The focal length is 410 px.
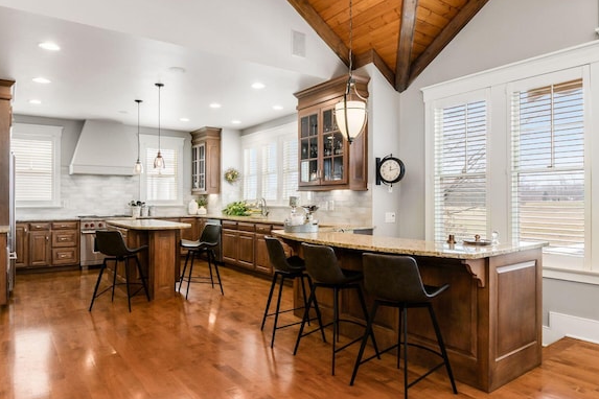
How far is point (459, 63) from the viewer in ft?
15.2

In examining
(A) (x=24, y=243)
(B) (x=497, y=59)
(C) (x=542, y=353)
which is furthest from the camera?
(A) (x=24, y=243)

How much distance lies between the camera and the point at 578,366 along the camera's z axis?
3.06m

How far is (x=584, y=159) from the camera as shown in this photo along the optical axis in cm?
360

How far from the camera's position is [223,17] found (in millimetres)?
4321

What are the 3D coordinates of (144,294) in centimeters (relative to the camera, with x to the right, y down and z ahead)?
(-195, 119, 515)

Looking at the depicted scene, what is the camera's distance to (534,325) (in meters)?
3.02

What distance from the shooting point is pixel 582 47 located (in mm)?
3604

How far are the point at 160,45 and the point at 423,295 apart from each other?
11.1 feet

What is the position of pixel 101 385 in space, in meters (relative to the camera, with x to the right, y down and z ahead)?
(-1.29, 1.22, 2.67)

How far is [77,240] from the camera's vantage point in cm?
705

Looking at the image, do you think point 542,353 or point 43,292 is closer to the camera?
point 542,353

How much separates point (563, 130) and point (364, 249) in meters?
2.32

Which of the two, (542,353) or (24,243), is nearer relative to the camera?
(542,353)

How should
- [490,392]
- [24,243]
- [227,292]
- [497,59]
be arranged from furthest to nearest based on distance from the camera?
[24,243] → [227,292] → [497,59] → [490,392]

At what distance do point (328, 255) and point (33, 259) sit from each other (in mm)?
5955

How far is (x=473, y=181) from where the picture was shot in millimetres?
4525

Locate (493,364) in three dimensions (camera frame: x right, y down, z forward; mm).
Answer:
(1245, 1055, 2660)

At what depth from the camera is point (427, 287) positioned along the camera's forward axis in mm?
2775

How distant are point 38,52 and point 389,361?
4.52 meters

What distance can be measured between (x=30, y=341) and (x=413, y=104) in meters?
4.75

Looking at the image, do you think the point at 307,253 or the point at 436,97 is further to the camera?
the point at 436,97

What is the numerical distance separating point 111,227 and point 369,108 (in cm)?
430
